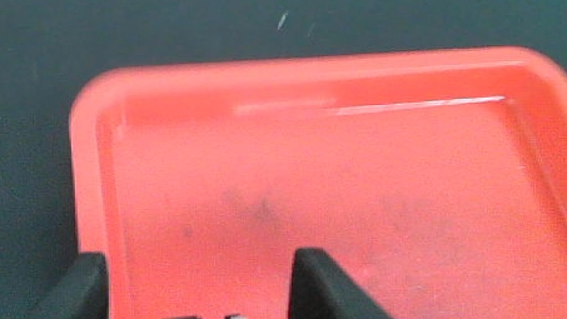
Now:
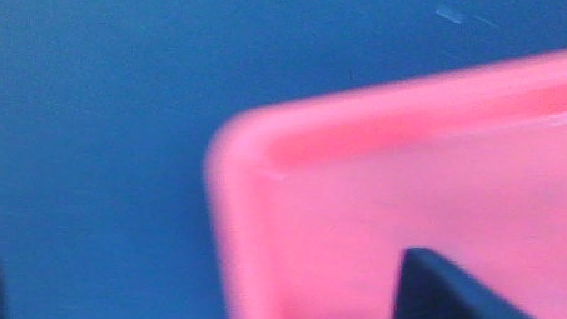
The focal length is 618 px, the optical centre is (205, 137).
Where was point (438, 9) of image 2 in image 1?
[274, 9]
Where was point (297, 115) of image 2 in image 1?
[150, 78]
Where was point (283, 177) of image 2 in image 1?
[132, 134]
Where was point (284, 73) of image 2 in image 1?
[139, 44]
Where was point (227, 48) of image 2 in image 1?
[86, 15]
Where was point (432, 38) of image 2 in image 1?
[267, 32]
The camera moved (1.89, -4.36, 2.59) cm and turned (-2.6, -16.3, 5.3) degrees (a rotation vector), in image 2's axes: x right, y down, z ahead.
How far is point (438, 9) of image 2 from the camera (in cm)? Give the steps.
Same point in image 1: (274, 9)
Lens distortion: small
With the camera's turn undone = (274, 9) rotated by (2.6, 16.3, -5.3) degrees = (450, -46)
Disparity in y = -46 − 9 = -55 px
Pixels from centre = -46 − 137 = -183 px
Depth = (focal length × move down − pixels from centre × move ahead) / disparity = (618 × (-4.36) − (-183) × 2.59) / (-55) = (-2694.48 − (-473.97)) / (-55) = -2220.51 / (-55) = 40.4 cm
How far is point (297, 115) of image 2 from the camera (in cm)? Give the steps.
Same point in image 1: (150, 78)
Lens distortion: small
With the camera's turn undone = (150, 78) rotated by (2.6, 16.3, -5.3) degrees = (321, 46)
Disparity in y = 46 − 115 = -69 px
Pixels from centre = 46 − 137 = -91 px
Depth = (focal length × move down − pixels from centre × move ahead) / disparity = (618 × (-4.36) − (-91) × 2.59) / (-69) = (-2694.48 − (-235.69)) / (-69) = -2458.79 / (-69) = 35.6 cm
